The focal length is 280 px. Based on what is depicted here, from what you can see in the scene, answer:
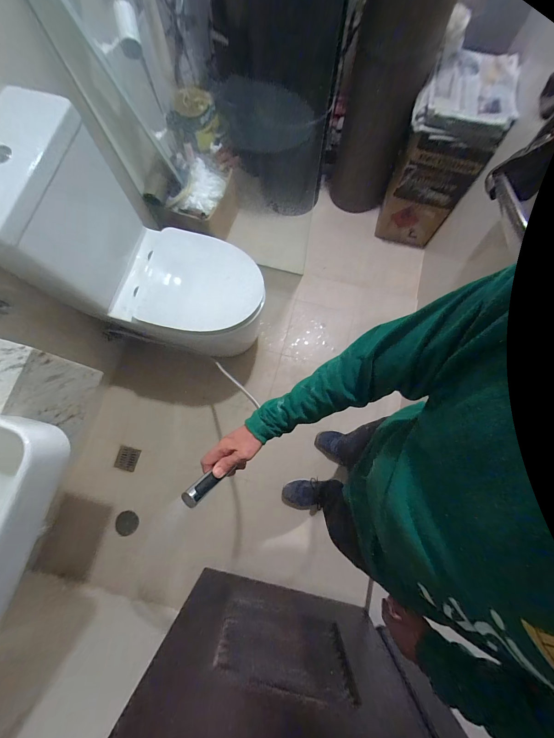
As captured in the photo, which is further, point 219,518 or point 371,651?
point 219,518

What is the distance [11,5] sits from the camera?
701 mm

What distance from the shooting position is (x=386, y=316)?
1.488m

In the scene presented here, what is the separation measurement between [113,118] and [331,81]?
0.987 m

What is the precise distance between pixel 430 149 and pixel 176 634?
185.2 cm

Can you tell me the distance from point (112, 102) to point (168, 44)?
0.550m

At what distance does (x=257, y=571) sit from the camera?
45.94 inches

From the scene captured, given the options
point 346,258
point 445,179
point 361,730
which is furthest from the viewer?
point 346,258

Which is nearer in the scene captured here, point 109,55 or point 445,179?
point 109,55

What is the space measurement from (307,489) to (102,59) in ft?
5.416

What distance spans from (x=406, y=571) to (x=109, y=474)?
1.328 metres

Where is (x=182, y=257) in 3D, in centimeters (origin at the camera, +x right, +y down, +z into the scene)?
(-35.1, -41.7, 105.0)

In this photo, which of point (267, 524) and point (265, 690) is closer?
point (265, 690)

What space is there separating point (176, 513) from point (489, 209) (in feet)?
6.752

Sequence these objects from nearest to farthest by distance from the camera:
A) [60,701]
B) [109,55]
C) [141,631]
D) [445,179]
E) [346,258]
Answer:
[60,701] → [109,55] → [141,631] → [445,179] → [346,258]

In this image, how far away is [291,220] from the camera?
1565 mm

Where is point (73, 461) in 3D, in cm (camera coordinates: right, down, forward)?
(-89.7, 40.4, 124.7)

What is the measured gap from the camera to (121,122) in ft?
3.420

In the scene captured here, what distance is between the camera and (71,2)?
0.765 metres

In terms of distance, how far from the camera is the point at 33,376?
49.9 cm

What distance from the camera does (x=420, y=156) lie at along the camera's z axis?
1.120m

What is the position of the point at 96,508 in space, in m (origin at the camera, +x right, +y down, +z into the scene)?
(-0.778, 0.603, 1.221)

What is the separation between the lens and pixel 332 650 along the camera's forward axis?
87.1 centimetres
